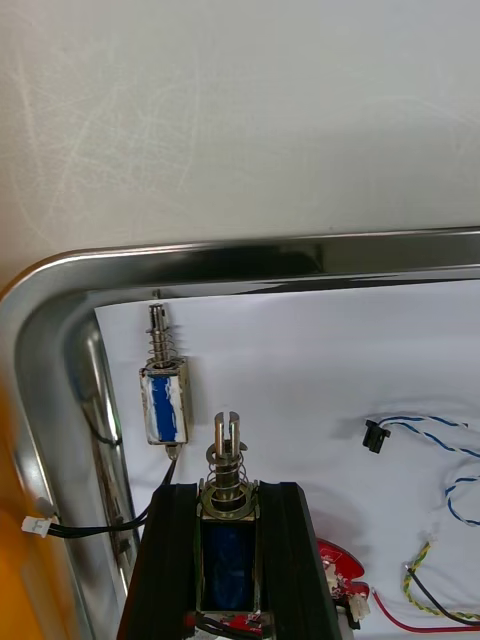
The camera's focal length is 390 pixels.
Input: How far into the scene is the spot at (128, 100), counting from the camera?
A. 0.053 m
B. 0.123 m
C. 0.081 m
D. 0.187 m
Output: B.
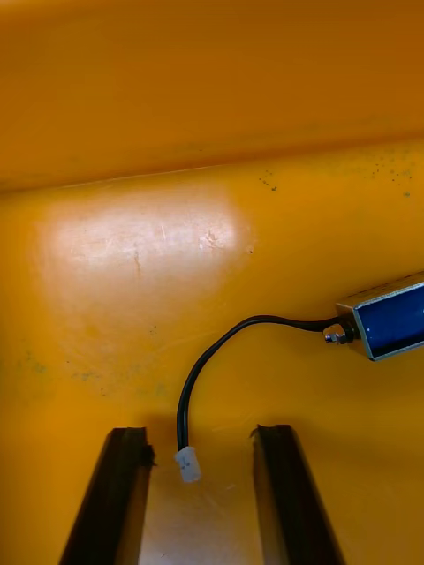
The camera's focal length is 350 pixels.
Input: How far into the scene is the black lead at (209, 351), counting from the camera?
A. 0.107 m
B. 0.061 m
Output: A.
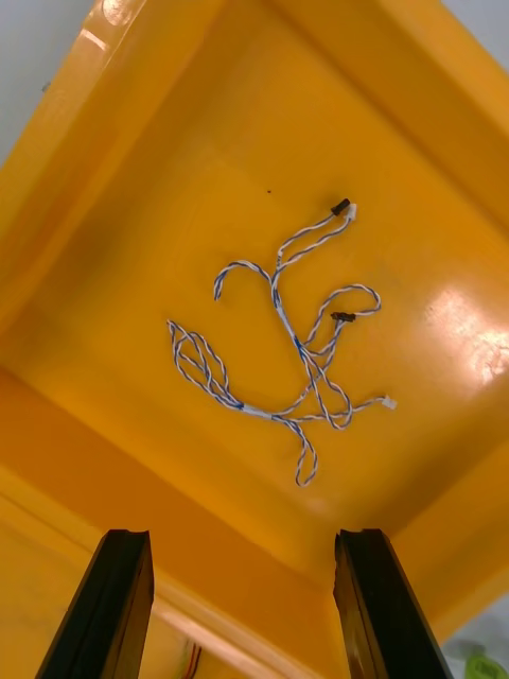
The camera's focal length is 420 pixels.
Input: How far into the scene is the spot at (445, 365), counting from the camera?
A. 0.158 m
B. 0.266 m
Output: B.
